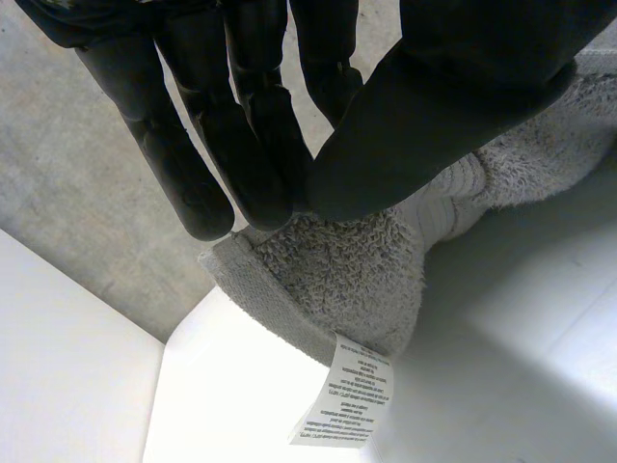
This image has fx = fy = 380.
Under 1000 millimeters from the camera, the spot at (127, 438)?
Yes.
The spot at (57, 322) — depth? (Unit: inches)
It's roughly 20.2 inches from the lens.
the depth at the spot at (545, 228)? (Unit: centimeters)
I'd say 21.6 centimeters.
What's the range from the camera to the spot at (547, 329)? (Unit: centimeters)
It's 17.4 centimeters away.
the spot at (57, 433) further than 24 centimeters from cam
Yes.
